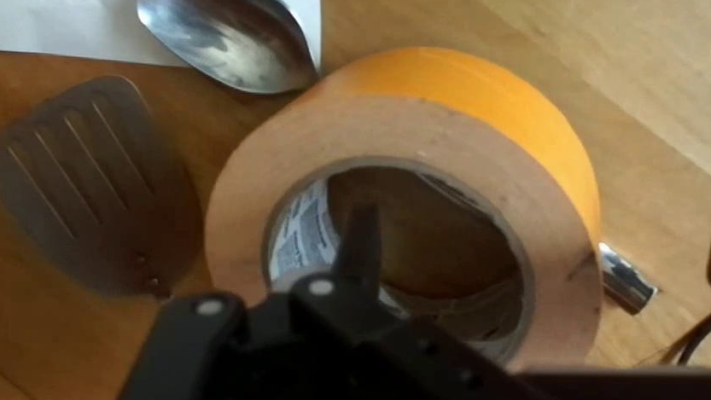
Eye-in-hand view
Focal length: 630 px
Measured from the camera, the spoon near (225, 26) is 9 inches away.
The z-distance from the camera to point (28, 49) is 10 inches.
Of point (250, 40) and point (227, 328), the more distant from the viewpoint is point (250, 40).
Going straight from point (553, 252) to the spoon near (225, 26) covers 5 inches.
